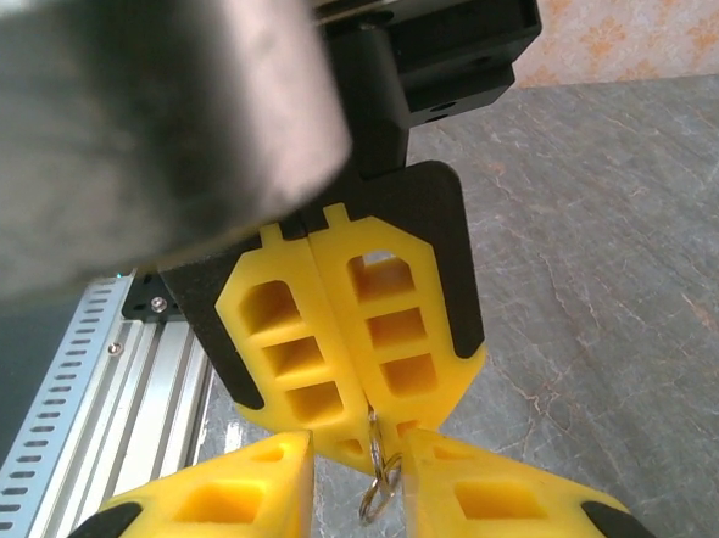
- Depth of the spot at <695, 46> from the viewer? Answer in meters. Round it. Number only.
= 0.66
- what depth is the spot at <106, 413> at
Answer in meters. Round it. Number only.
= 0.36
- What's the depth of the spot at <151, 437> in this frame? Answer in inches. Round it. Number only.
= 13
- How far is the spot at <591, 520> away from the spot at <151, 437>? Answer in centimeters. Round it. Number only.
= 35
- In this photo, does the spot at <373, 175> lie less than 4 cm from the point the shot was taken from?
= no
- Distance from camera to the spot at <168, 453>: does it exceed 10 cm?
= yes
